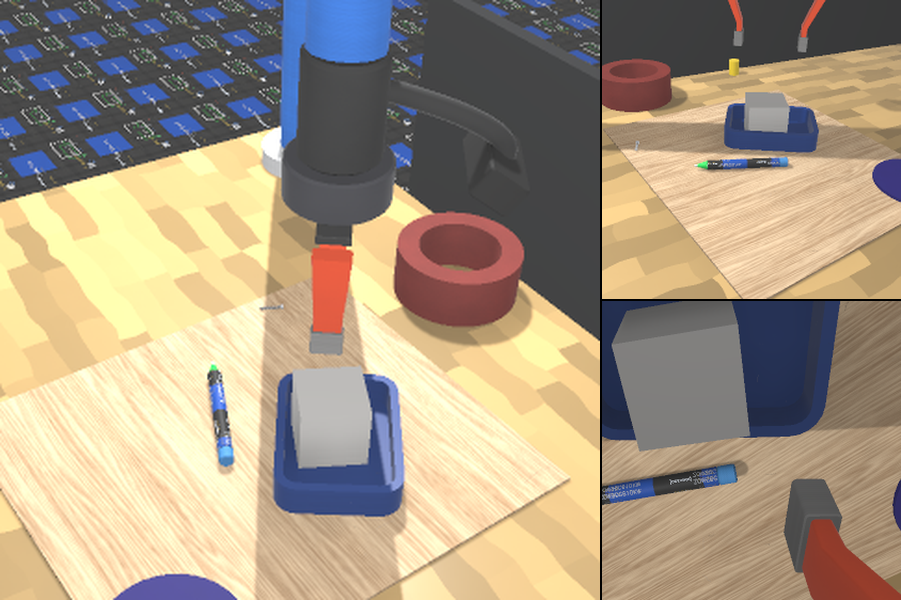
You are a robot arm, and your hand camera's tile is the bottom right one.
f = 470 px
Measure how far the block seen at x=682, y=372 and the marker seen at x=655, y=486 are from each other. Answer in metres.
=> approx. 0.105 m
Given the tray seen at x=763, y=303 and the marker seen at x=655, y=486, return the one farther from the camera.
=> the marker
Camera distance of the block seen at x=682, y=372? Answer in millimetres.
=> approx. 200 mm
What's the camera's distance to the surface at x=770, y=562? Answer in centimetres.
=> approx. 34.1 cm
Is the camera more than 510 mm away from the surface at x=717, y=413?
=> no
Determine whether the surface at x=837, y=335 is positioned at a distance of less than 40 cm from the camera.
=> yes
